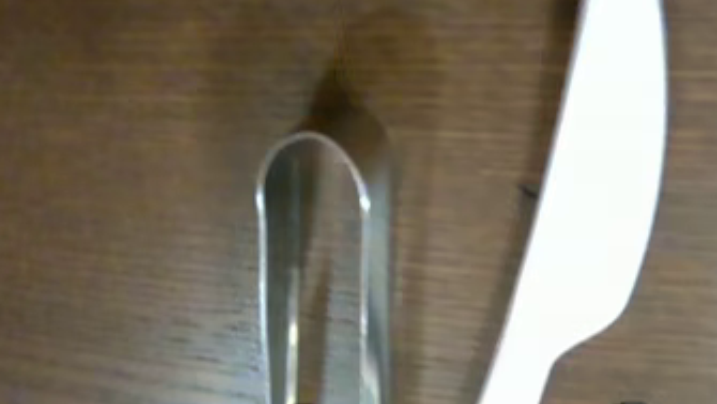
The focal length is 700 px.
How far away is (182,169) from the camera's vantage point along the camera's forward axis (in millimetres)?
156

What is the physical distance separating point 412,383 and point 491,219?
0.160 feet

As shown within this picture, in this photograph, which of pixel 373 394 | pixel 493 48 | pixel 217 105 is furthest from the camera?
pixel 373 394

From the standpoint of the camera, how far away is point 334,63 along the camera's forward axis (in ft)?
0.446

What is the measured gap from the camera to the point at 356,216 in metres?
0.149

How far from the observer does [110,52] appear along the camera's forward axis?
0.487 ft

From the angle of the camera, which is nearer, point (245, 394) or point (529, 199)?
point (529, 199)

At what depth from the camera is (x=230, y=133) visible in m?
0.149

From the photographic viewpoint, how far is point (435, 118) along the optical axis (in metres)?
0.135

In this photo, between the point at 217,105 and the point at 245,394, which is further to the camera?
the point at 245,394

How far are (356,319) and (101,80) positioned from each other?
0.074 meters

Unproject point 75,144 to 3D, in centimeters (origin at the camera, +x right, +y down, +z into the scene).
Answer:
(-6.0, -1.3, 16.1)

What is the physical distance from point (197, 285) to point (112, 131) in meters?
0.039

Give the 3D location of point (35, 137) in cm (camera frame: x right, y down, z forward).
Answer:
(-6.9, -1.4, 16.3)

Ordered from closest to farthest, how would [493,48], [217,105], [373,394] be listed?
[493,48]
[217,105]
[373,394]

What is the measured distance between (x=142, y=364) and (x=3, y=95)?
2.83 inches

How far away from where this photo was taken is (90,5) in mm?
145

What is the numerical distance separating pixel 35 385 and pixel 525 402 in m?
0.130

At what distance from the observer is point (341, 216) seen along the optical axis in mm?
151

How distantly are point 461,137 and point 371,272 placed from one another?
37mm

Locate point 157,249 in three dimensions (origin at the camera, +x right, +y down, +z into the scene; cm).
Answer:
(-4.5, 1.1, 16.8)

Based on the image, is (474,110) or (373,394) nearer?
(474,110)

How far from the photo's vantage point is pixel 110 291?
7.00 inches
